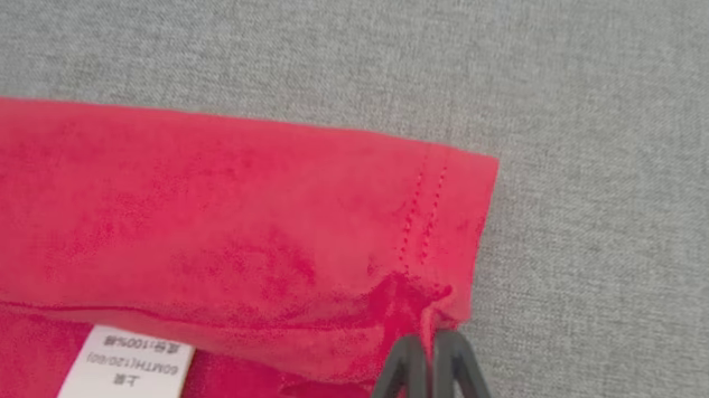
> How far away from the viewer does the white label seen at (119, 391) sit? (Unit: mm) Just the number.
122
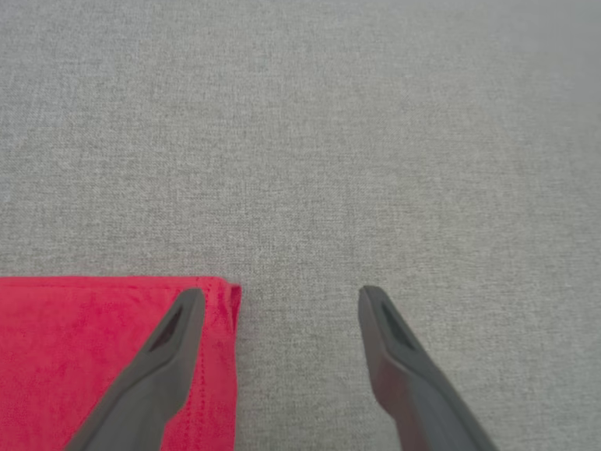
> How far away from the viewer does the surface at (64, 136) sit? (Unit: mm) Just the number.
164
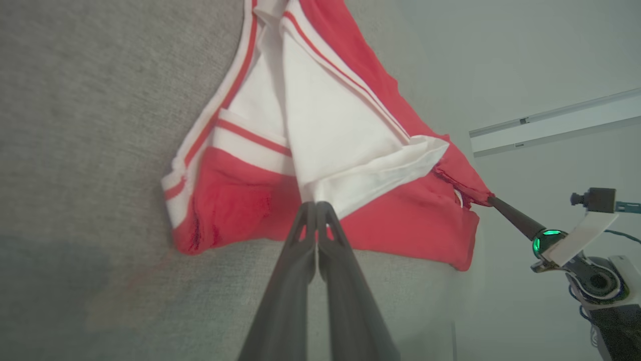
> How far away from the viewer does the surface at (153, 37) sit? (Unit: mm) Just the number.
102
